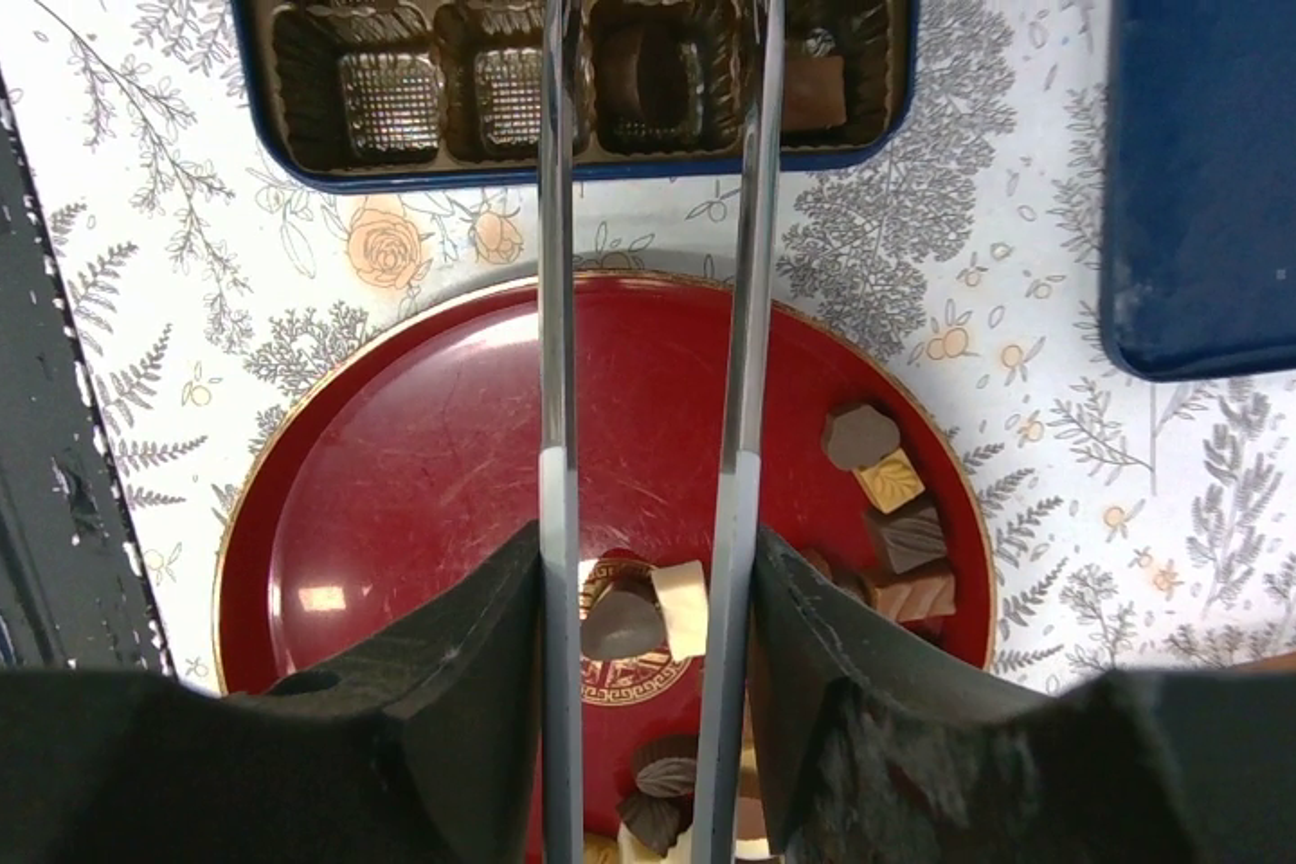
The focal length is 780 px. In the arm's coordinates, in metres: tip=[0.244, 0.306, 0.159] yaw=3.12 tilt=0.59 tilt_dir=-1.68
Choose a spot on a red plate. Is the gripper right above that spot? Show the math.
Red plate: at (393, 485)
Where the gripper would land: (626, 377)
Error right in the picture: about -0.090 m
Error up in the picture: about -0.041 m
Picture right, in the arm's axes = (cos(yaw), sin(yaw)) = (cos(3.12), sin(3.12)) = (-1.000, 0.022)
Picture up, in the arm's axes = (-sin(yaw), cos(yaw)) = (-0.022, -1.000)
Move = error right * picture right + error up * picture up = -0.090 * (-1.000, 0.022) + (-0.041) * (-0.022, -1.000) = (0.091, 0.039) m
Target = tip + move = (0.244, 0.306) + (0.091, 0.039) = (0.335, 0.345) m
Length of the move = sqrt(0.091^2 + 0.039^2) = 0.099 m
Lined up (within 0.02 m)? 0.099 >= 0.02, so no
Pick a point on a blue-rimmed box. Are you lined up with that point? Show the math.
Blue-rimmed box: at (393, 81)
Where the gripper would land: (626, 377)
Error right in the picture: about -0.074 m
Error up in the picture: about 0.100 m
Picture right, in the arm's axes = (cos(yaw), sin(yaw)) = (cos(3.12), sin(3.12)) = (-1.000, 0.022)
Picture up, in the arm's axes = (-sin(yaw), cos(yaw)) = (-0.022, -1.000)
Move = error right * picture right + error up * picture up = -0.074 * (-1.000, 0.022) + 0.100 * (-0.022, -1.000) = (0.072, -0.102) m
Target = tip + move = (0.244, 0.306) + (0.072, -0.102) = (0.316, 0.204) m
Length of the move = sqrt(0.072^2 + (-0.102)^2) = 0.125 m
Lined up (within 0.02 m)? 0.125 >= 0.02, so no
